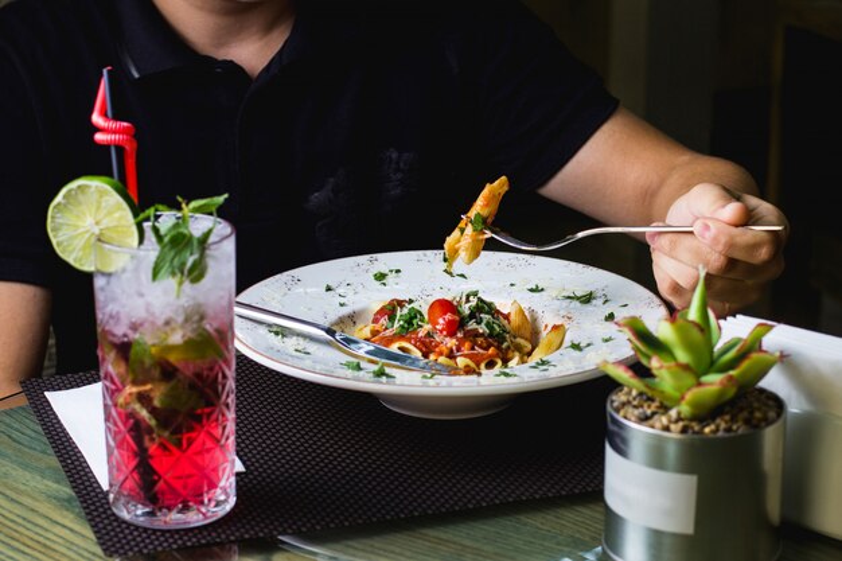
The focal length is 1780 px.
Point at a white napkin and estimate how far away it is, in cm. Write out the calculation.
Location: (88, 425)
Edges: (45, 392), (244, 470)
Apparent size = √((244 - 45)² + (470 - 392)²) = 214 px
Physical size ≈ 12.9 cm
Distance = focal length × physical size / apparent size = 1780 × 12.9 / 214 = 107.3 cm
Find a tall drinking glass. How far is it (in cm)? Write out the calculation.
Location: (167, 381)
Edges: (164, 214), (172, 526)
Apparent size = √((172 - 164)² + (526 - 214)²) = 312 px
Physical size ≈ 16.4 cm
Distance = focal length × physical size / apparent size = 1780 × 16.4 / 312 = 93.6 cm
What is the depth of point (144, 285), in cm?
91.7
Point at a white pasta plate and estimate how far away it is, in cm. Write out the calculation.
Location: (429, 283)
Edges: (236, 327), (663, 315)
Apparent size = √((663 - 236)² + (327 - 315)²) = 427 px
Physical size ≈ 28.4 cm
Distance = focal length × physical size / apparent size = 1780 × 28.4 / 427 = 118.4 cm
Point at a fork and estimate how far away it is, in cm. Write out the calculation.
Location: (597, 230)
Edges: (490, 236), (780, 225)
Apparent size = √((780 - 490)² + (236 - 225)²) = 290 px
Physical size ≈ 20.1 cm
Distance = focal length × physical size / apparent size = 1780 × 20.1 / 290 = 123.4 cm
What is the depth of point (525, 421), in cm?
108.0
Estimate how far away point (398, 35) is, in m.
1.50
